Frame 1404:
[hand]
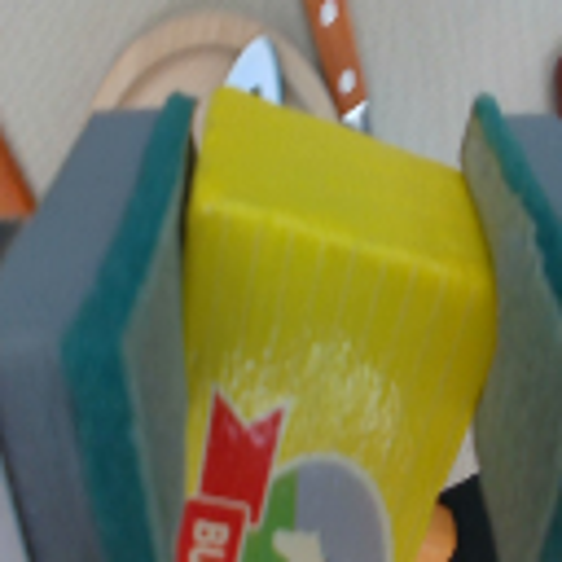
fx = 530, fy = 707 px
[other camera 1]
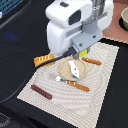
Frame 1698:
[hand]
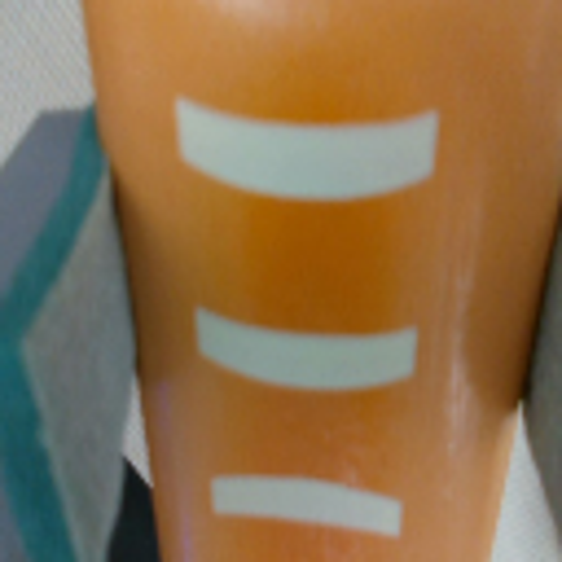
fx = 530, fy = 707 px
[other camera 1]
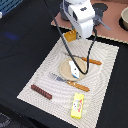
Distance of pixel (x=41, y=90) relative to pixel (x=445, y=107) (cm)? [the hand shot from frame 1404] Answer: 17.9 cm
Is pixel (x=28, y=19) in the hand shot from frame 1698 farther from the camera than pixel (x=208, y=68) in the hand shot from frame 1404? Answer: no
